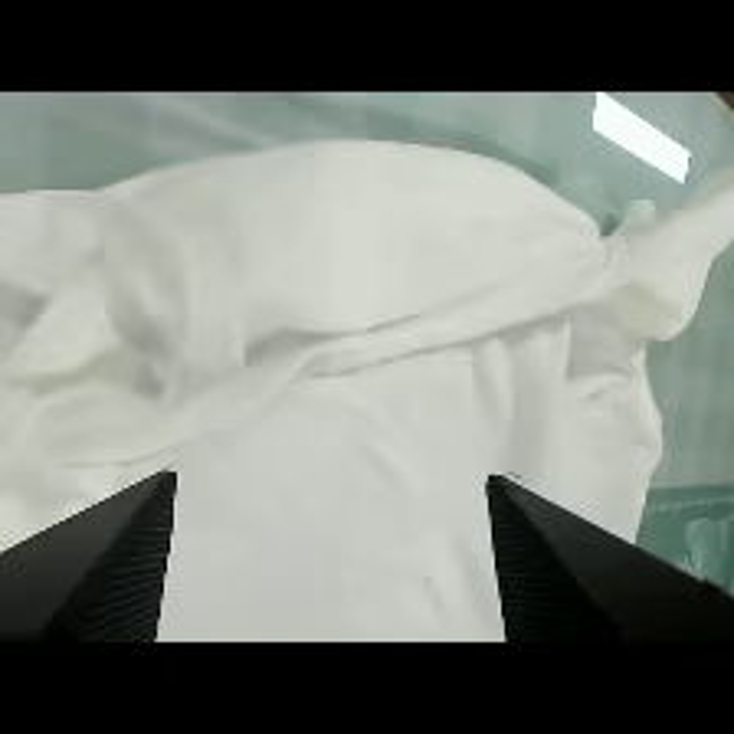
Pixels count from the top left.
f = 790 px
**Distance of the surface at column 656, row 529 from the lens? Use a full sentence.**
The distance between the lens and the surface at column 656, row 529 is 73.1 cm.

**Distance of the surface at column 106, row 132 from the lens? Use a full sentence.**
The distance between the lens and the surface at column 106, row 132 is 29.8 cm.

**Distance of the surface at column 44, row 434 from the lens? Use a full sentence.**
The distance between the lens and the surface at column 44, row 434 is 29.2 cm.

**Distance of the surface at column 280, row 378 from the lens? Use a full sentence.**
The distance between the lens and the surface at column 280, row 378 is 37.2 cm.

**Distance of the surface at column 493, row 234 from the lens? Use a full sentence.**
The distance between the lens and the surface at column 493, row 234 is 49.0 cm.

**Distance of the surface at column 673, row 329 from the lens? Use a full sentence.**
The distance between the lens and the surface at column 673, row 329 is 70.7 cm.

